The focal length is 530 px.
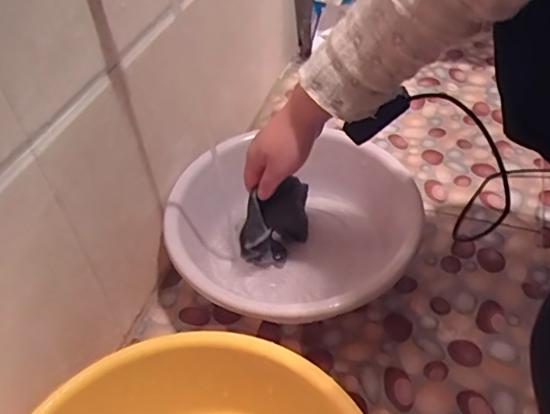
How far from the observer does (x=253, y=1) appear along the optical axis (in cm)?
81.9

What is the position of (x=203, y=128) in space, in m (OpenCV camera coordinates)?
(-0.094, -0.104, 0.702)

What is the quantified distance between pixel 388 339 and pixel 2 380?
385 millimetres

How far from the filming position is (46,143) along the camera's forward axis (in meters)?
0.41

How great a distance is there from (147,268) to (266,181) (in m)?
0.18

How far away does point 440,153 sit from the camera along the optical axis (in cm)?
81.7

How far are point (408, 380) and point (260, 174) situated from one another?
0.878 feet

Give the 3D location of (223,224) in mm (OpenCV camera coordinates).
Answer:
(-67, 23, 682)

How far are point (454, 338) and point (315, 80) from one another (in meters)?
0.32

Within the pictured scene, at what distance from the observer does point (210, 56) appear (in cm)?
71.1

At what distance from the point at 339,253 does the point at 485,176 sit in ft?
0.88

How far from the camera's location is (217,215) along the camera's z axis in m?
0.68

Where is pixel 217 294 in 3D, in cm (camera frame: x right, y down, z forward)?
(-5.7, 8.7, 52.9)

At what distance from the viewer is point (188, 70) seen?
2.144ft

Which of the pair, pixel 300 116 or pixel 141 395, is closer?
pixel 141 395

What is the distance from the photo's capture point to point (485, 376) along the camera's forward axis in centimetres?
55.3

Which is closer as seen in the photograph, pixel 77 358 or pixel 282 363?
pixel 282 363

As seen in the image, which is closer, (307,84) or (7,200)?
(7,200)

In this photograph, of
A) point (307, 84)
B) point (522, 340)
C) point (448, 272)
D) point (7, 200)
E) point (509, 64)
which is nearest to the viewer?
point (7, 200)

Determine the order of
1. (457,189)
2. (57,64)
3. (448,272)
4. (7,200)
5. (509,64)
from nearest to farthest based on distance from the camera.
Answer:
(7,200)
(57,64)
(509,64)
(448,272)
(457,189)

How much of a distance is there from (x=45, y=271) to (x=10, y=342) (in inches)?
2.51

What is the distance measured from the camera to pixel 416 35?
1.420ft

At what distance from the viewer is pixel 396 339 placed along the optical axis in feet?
1.94
